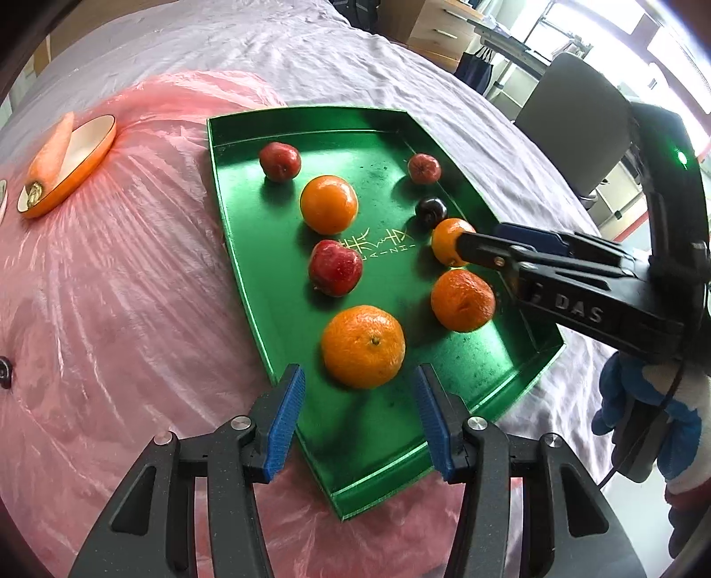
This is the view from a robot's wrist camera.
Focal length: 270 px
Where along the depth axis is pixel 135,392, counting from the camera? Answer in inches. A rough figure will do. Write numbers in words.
four inches
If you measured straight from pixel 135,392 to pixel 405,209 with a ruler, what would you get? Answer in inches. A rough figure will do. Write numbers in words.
ten inches
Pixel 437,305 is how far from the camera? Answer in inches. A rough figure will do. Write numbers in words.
seven inches
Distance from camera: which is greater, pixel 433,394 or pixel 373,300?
pixel 373,300
